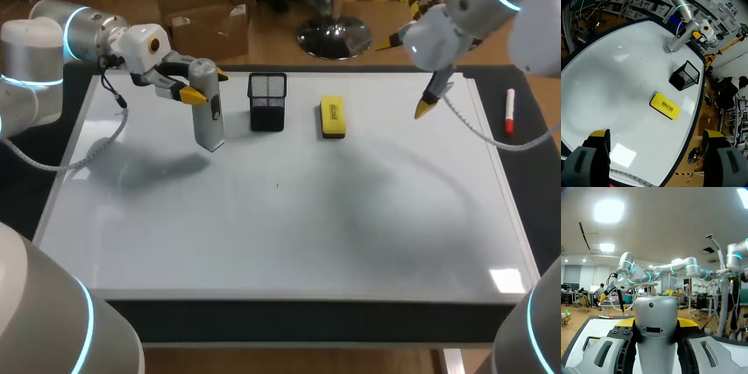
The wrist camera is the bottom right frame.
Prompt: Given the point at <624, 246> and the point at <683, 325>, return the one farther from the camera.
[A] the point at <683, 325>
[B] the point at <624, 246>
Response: B

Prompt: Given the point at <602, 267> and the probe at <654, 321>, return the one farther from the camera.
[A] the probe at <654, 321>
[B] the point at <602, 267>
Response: B

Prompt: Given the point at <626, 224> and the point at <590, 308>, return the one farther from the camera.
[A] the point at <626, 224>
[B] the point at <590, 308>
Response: B

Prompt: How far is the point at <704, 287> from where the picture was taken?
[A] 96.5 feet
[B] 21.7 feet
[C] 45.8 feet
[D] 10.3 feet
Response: D

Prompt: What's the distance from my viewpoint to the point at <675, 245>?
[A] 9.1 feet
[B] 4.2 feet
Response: A

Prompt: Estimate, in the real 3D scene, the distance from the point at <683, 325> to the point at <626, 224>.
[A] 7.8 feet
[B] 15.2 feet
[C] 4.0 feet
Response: A

